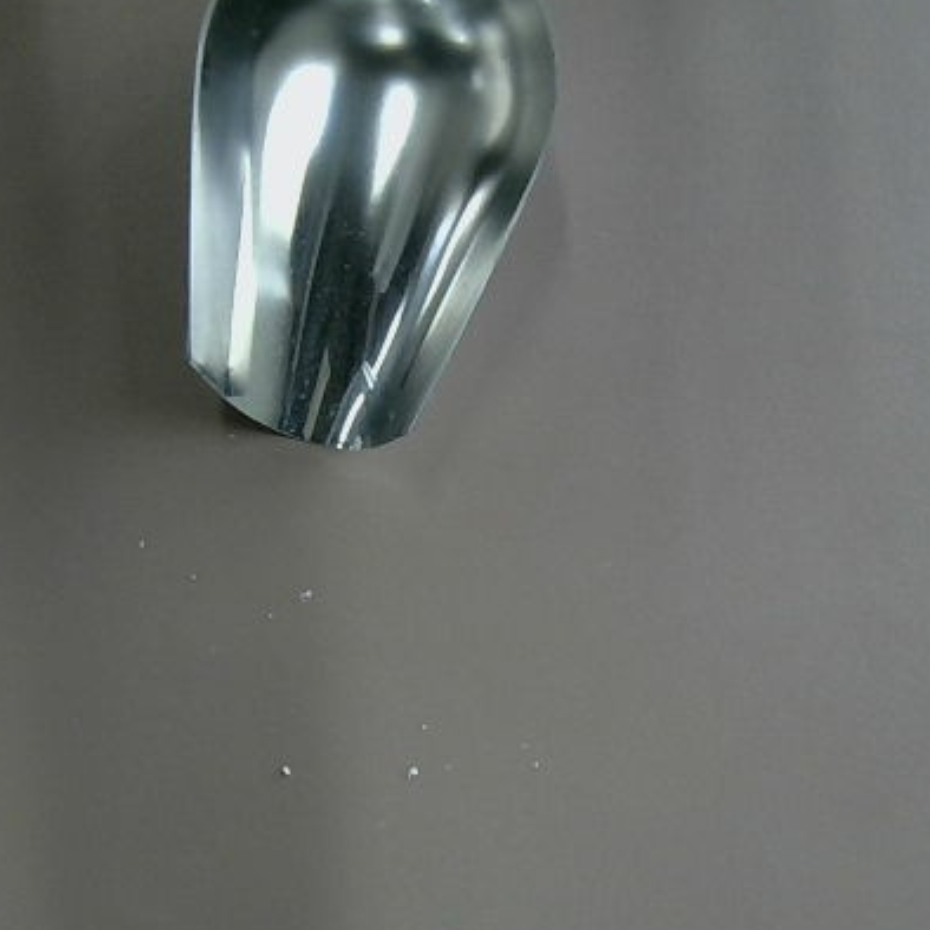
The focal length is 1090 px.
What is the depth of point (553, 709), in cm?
33.6
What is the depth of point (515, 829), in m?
0.339
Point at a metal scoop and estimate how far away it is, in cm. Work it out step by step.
Pixel: (369, 112)
Edges: (191, 207), (514, 217)
Size in pixels = √((514 - 191)² + (217 - 207)²) = 323 px
Physical size ≈ 8.9 cm
Depth = focal length × physical size / size in pixels = 1090 × 8.9 / 323 = 30.0 cm
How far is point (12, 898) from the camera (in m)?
0.342
